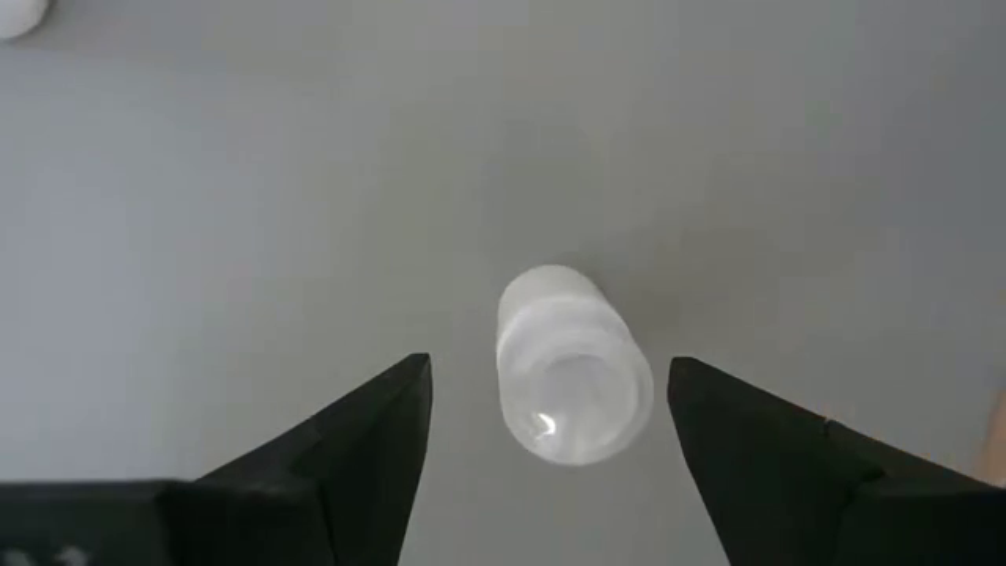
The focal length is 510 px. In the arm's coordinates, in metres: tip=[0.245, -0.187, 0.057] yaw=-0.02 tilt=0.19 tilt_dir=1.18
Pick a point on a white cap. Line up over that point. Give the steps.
White cap: pixel (574, 370)
Going straight down, the gripper lands at: (554, 376)
Offset right in the image ≈ 0.004 m
Offset up in the image ≈ 0.002 m
Image right, in the arm's axes = (cos(yaw), sin(yaw)) = (cos(-0.02), sin(-0.02)) = (1.000, -0.020)
Image up, in the arm's axes = (-sin(yaw), cos(yaw)) = (0.020, 1.000)
Move = offset right * image right + offset up * image up = 0.004 * (1.000, -0.020) + 0.002 * (0.020, 1.000) = (0.004, 0.002) m
New position = tip + move = (0.245, -0.187) + (0.004, 0.002) = (0.249, -0.185) m
Distance to move = sqrt(0.004^2 + 0.002^2) = 0.004 m
Lined up before the move (within 0.02 m)? 0.004 < 0.02, so yes
